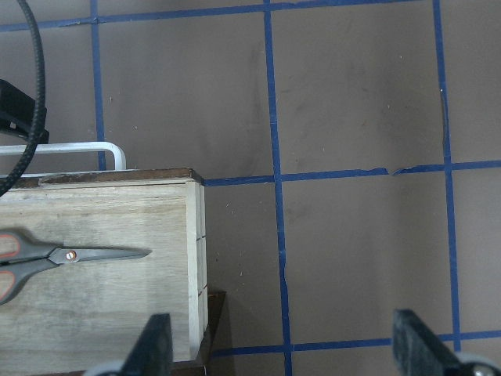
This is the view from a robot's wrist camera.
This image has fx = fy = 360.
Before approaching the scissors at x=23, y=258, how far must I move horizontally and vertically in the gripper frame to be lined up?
25.6 cm left, then 3.9 cm down
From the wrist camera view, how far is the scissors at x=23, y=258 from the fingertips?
Approx. 33.9 cm
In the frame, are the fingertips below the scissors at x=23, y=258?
Yes
